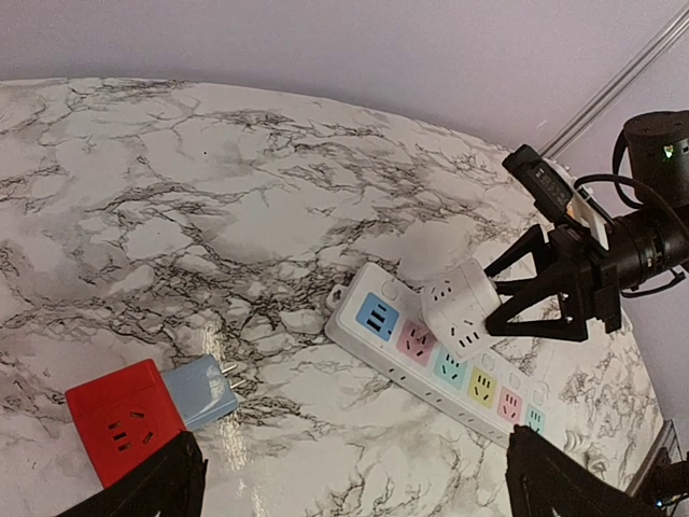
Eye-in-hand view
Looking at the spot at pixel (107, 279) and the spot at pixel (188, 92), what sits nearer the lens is the spot at pixel (107, 279).
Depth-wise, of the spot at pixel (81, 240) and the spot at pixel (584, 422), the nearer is the spot at pixel (81, 240).
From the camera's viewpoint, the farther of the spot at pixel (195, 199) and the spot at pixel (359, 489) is the spot at pixel (195, 199).
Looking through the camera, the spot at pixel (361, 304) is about 303 mm away.
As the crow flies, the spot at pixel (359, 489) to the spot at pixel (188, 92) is 459 mm.
